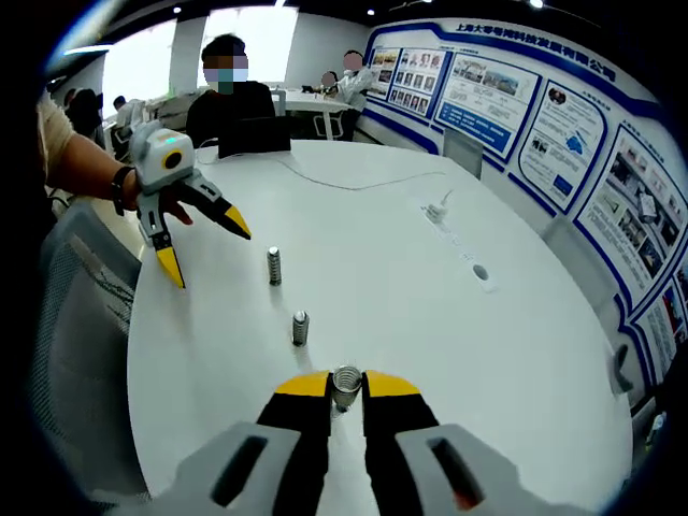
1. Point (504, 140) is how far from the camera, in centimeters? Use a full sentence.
Point (504, 140) lies at roughly 151.9cm from the camera.
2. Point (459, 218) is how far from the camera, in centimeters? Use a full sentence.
Point (459, 218) lies at roughly 53.9cm from the camera.
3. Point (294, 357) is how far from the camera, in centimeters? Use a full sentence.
Point (294, 357) lies at roughly 22.7cm from the camera.
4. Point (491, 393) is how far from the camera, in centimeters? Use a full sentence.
Point (491, 393) lies at roughly 22.8cm from the camera.
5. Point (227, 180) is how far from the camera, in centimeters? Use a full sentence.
Point (227, 180) lies at roughly 45.2cm from the camera.
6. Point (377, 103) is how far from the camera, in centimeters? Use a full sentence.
Point (377, 103) lies at roughly 310.9cm from the camera.
